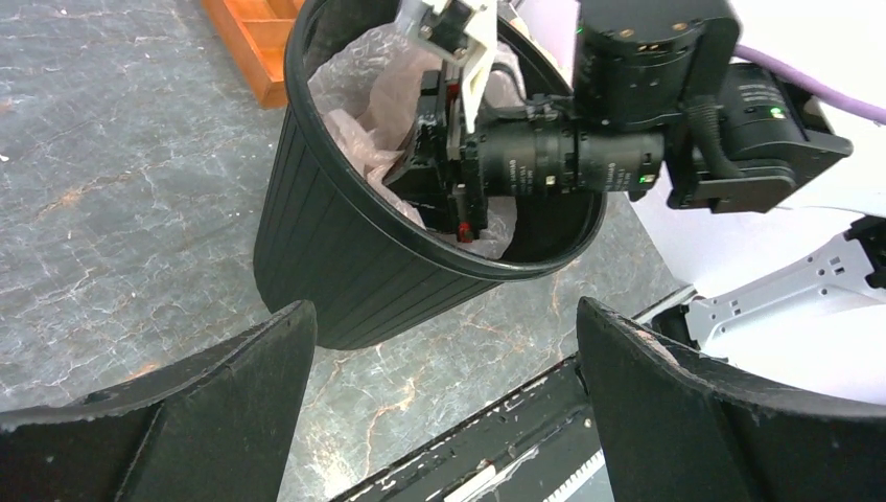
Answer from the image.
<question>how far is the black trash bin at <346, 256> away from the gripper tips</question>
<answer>0.147 meters</answer>
